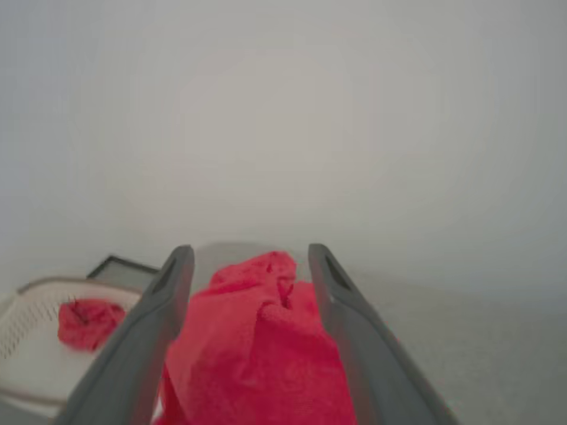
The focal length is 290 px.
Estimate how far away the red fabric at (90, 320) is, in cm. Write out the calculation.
Actual span ~ 11.0 cm
Edges: (89, 350), (92, 299)
Span in the image = sqrt((92 - 89)**2 + (350 - 299)**2) = 51 px
Depth = focal length * actual span / span in the image = 290 * 11.0 / 51 = 62.5 cm
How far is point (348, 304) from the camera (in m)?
0.075
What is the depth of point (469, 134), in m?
0.445
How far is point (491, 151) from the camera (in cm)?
44.7
